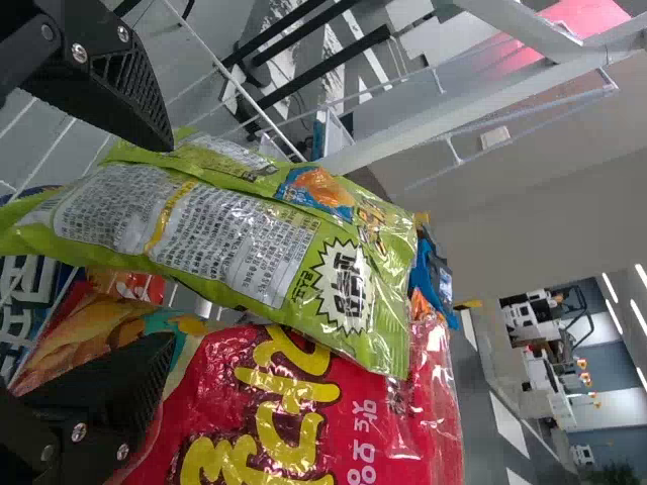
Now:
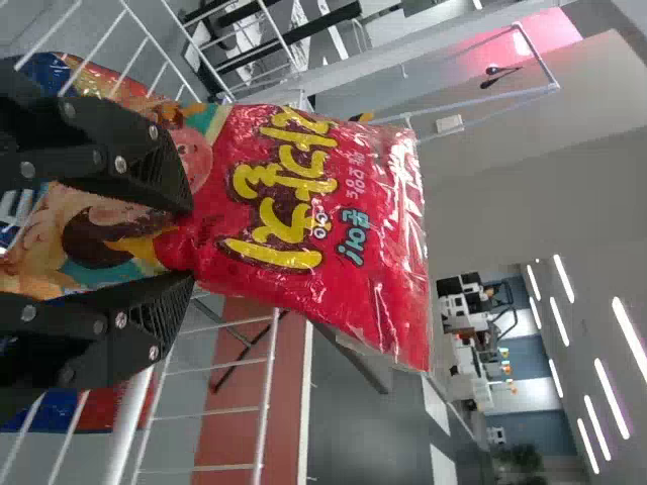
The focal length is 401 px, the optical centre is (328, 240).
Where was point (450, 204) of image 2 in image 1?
[504, 222]
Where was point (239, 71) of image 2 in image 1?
[276, 106]
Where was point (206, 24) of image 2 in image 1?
[241, 66]
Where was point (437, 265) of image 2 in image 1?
[496, 285]
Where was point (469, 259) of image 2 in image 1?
[531, 276]
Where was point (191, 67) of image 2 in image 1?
[229, 110]
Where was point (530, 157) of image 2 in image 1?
[590, 165]
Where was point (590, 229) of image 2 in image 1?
out of view
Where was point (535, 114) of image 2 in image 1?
[592, 118]
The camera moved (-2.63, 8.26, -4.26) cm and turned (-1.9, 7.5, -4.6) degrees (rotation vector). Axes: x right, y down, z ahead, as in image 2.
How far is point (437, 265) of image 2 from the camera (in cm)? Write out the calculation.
Same point in image 1: (496, 285)
Lens distortion: small
Corrected for the turn = (496, 285) rotated by (1.9, -7.5, 4.6) degrees = (433, 281)
Shift in y = 281 - 265 = 16 px
Pixels from centre = 281 - 240 = 41 px
Depth = (focal length × move down - pixels from centre × move ahead) / shift = (401 × 8.26 - 41 × (-4.26)) / 16 = (3312.26 - (-174.66)) / 16 = 3486.92 / 16 = 217.9 cm
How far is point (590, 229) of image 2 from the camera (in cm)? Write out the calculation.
Same point in image 1: out of view, so can't triangulate
Depth ≈ 183.6 cm
